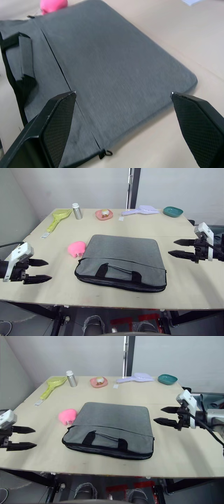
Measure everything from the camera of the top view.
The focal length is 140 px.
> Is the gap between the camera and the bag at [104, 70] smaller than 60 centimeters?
Yes
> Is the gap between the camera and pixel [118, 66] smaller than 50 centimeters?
Yes
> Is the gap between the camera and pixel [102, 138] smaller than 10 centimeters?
No
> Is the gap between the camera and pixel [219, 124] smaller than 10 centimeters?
Yes
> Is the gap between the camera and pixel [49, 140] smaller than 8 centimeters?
Yes
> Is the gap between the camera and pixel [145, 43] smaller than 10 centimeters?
No
